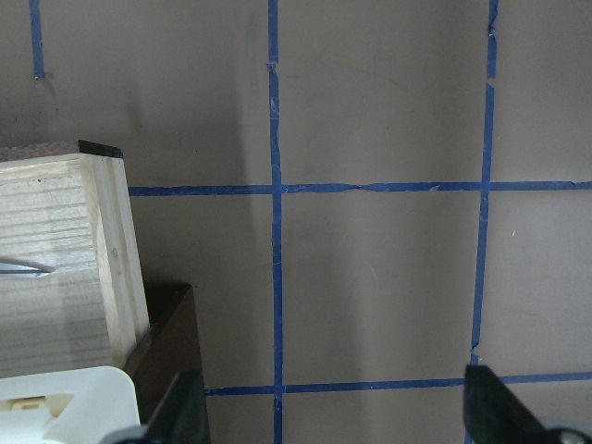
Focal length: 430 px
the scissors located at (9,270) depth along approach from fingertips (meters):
0.196
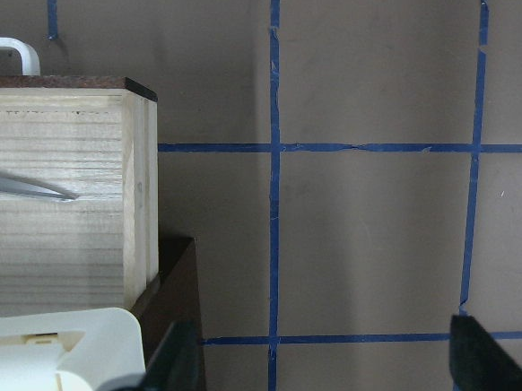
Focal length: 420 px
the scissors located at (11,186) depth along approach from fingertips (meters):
0.204
